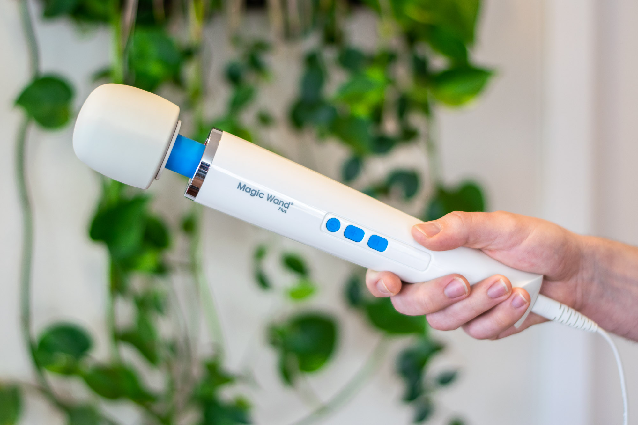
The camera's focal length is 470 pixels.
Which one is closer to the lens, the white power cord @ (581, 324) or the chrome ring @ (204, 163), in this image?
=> The chrome ring.
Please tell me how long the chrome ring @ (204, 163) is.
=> 46 mm.
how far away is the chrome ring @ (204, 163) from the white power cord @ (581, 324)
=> 298 mm.
